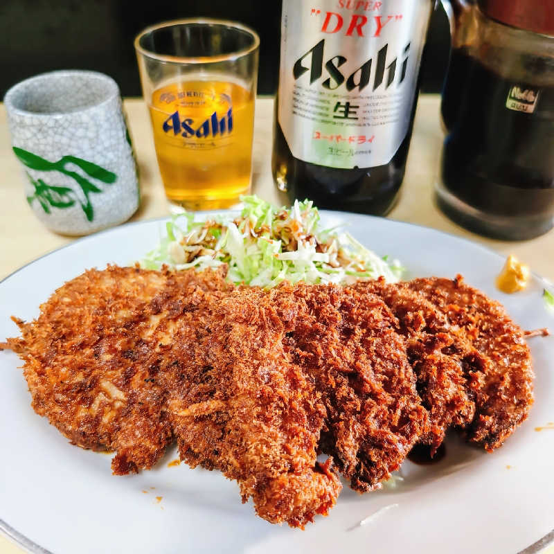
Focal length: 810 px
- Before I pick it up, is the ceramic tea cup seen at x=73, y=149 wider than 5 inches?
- no
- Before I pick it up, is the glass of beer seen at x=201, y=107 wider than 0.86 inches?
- yes
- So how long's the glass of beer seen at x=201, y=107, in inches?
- approx. 3.8 inches
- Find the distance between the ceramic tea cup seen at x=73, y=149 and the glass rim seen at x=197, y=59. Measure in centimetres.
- approx. 8.0 centimetres
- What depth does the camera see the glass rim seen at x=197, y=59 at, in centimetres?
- approx. 41.6 centimetres
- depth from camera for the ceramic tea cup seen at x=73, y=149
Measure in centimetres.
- approx. 39.1 centimetres
